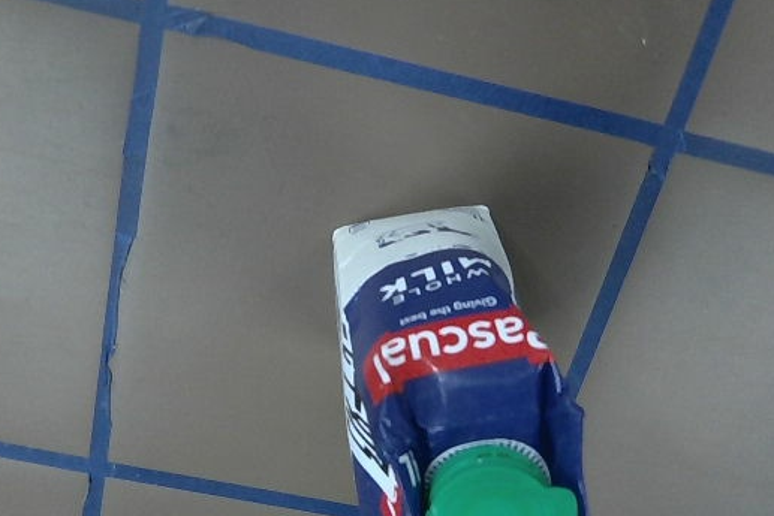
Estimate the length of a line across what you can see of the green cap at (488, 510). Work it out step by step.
True size ≈ 3.5 cm
Endpoints: (428, 510), (577, 510)
Size in pixels = 577 - 428 = 149 px
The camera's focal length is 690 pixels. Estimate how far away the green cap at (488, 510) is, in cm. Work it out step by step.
Depth = focal length · true size / size in pixels = 690 · 3.5 / 149 = 16.2 cm
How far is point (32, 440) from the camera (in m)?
0.376
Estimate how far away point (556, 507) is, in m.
0.163
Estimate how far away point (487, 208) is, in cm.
33.1
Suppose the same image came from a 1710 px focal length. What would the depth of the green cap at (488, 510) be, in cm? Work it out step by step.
Depth = focal length · true size / size in pixels = 1710 · 3.5 / 149 = 40.2 cm
